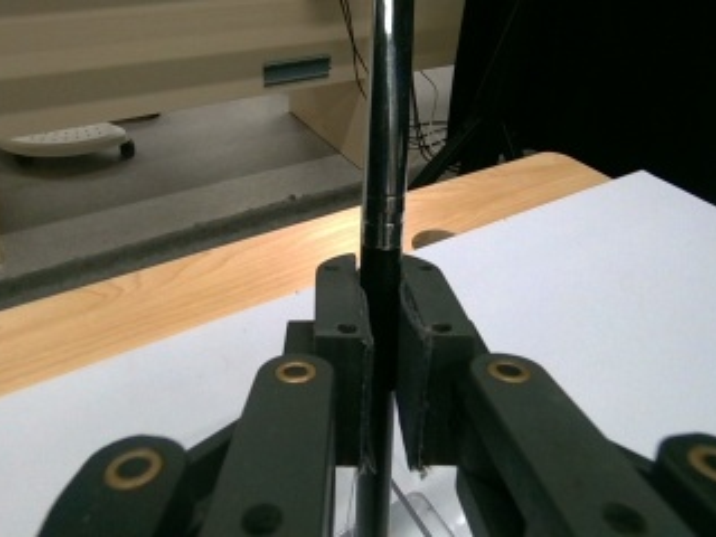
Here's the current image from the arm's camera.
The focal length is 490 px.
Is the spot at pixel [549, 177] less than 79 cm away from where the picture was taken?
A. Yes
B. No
A
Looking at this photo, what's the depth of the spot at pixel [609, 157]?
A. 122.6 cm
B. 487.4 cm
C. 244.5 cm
A
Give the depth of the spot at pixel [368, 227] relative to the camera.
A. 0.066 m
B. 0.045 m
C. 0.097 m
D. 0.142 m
C
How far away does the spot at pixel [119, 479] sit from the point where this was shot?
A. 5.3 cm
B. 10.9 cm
A
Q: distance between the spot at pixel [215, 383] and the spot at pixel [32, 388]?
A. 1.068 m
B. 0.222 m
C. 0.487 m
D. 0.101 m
D
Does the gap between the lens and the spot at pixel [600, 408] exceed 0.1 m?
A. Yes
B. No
A
